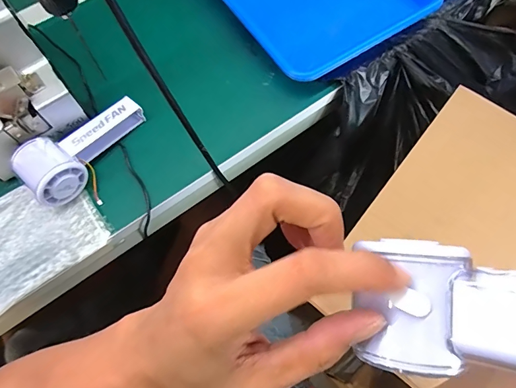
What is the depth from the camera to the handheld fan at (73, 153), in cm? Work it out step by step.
Opposite edges: (17, 177), (145, 118)
True size across the view ≈ 16.0 cm
Apparent size = √((145 − 17)² + (177 − 118)²) = 141 px
Focal length ≈ 390 px
Distance from the camera = focal length × true size ÷ apparent size = 390 × 16.0 ÷ 141 = 44.3 cm
